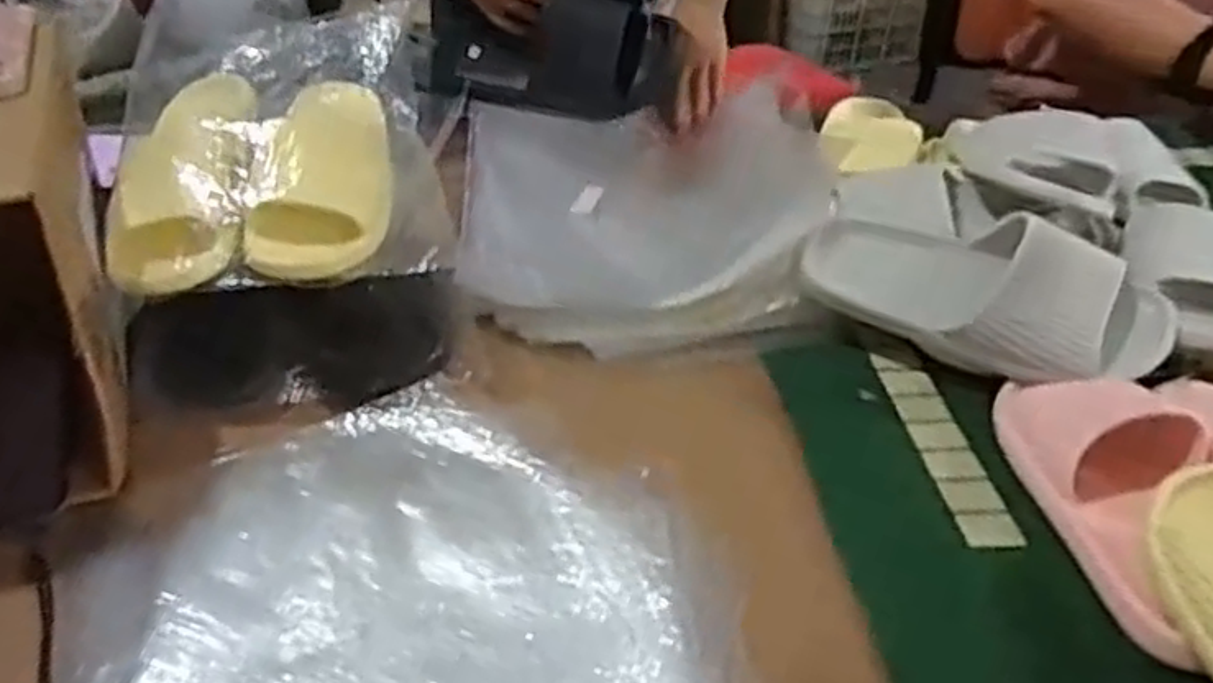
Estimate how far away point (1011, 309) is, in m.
0.72
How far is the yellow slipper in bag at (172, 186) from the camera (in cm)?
78.3
